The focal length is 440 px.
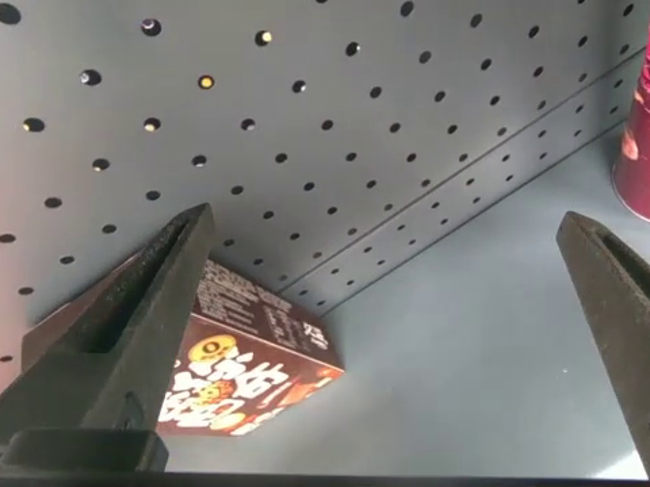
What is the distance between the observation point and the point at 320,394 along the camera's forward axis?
291 millimetres

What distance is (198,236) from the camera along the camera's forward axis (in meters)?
0.12

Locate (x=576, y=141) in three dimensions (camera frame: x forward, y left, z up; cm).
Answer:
(26.9, -15.8, 6.4)

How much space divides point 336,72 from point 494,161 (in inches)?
4.96

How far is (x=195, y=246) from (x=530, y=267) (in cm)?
21.5

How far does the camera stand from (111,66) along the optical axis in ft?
0.47

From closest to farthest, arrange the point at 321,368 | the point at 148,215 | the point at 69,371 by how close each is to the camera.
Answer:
the point at 69,371
the point at 148,215
the point at 321,368

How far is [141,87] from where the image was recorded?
0.496ft

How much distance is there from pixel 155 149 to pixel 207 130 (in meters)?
0.02

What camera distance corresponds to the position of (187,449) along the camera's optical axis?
1.037 ft

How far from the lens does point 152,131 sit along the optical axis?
16.5 centimetres

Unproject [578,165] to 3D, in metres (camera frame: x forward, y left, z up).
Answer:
(0.273, -0.163, 0.050)

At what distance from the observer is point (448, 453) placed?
0.24m

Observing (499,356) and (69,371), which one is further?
(499,356)

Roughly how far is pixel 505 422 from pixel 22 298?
24.5 cm

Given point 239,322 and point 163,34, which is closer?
point 163,34

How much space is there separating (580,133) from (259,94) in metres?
0.21

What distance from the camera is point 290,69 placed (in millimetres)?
165

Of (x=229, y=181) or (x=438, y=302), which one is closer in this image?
(x=229, y=181)

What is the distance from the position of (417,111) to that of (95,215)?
0.15 meters

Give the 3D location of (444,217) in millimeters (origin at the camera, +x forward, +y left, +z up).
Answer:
(279, -77, 17)

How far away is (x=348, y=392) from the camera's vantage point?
282mm

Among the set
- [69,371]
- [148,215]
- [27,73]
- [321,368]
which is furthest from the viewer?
[321,368]
